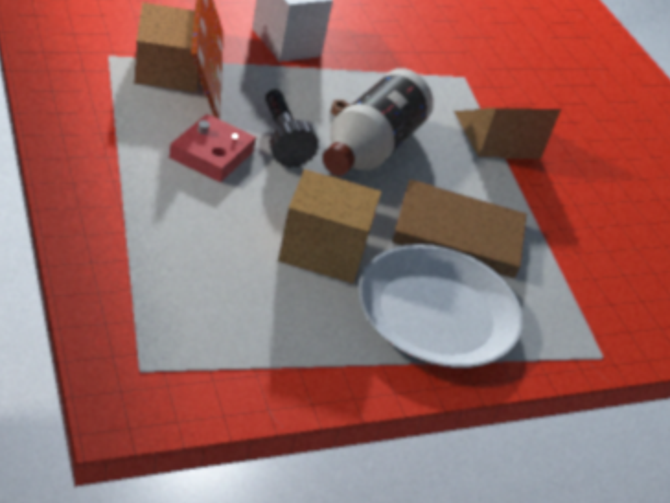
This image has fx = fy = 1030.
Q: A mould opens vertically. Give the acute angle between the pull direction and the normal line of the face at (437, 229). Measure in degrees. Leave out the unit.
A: 0
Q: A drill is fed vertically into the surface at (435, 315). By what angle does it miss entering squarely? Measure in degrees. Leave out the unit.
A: 0
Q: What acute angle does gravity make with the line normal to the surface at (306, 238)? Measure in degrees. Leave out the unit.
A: 90
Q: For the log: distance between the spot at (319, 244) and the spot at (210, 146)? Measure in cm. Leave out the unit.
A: 17
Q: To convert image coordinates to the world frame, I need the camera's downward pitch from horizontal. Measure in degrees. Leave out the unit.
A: 41
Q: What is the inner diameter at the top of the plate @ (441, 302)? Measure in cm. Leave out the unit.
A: 14
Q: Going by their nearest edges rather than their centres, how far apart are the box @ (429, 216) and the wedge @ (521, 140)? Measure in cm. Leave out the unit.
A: 9
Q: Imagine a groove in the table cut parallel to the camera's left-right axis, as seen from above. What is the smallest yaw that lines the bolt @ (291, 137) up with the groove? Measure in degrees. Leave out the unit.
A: 73
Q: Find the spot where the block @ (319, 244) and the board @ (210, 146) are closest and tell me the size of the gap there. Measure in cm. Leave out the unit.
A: 8
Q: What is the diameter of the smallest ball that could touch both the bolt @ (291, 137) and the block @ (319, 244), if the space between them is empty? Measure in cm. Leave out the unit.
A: 8
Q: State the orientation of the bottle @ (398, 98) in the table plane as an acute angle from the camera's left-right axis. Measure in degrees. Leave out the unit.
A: 60
